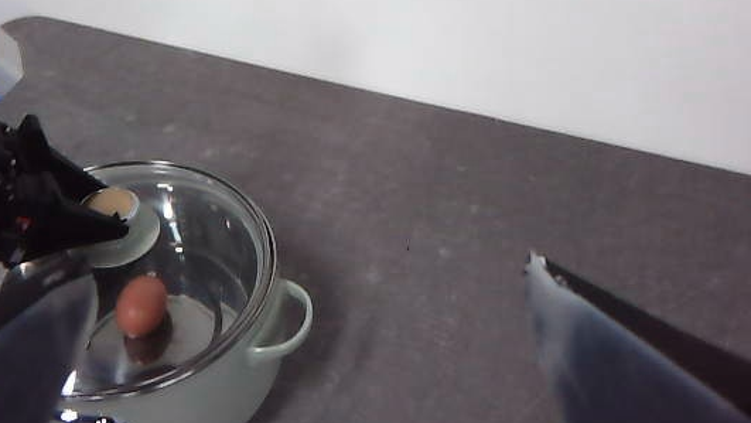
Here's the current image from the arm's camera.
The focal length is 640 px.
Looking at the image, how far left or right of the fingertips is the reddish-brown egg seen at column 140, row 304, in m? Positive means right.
-0.142
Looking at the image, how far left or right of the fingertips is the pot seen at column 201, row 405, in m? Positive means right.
-0.077
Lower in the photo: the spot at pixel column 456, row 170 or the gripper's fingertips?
the gripper's fingertips
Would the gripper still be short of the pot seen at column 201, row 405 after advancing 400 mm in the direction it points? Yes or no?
no
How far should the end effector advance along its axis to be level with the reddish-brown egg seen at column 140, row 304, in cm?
34.0
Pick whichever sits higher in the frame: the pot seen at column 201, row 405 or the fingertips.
the fingertips
